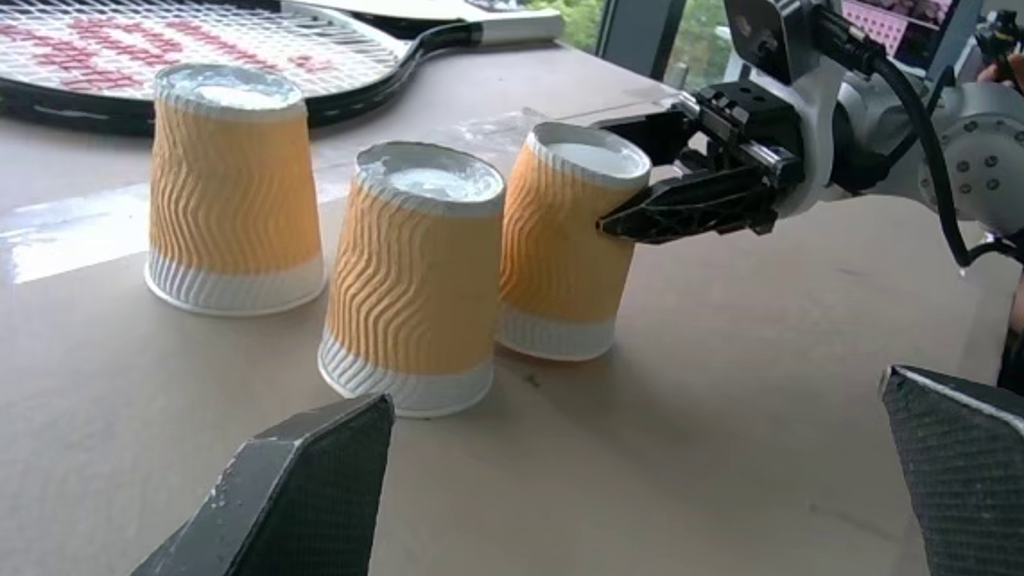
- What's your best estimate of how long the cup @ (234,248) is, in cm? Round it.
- Roughly 10 centimeters
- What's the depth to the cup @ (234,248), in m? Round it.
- Roughly 0.28 meters
